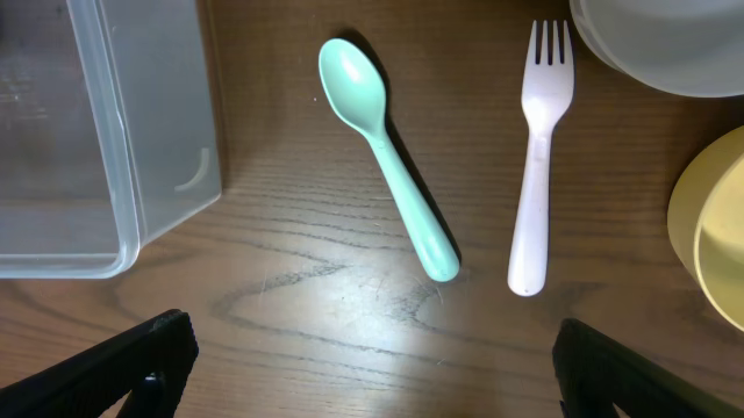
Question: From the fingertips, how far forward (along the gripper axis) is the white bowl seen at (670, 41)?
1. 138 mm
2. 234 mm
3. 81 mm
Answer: 1

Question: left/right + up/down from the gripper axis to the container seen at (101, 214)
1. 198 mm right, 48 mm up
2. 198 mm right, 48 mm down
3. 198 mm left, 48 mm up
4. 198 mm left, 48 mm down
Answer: 4

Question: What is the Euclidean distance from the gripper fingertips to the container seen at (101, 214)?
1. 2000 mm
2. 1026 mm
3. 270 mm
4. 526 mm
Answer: 3

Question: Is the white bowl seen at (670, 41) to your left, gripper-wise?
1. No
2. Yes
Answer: 1

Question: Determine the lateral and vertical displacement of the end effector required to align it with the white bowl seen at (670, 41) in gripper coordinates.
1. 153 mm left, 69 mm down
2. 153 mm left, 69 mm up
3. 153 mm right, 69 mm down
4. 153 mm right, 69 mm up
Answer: 4

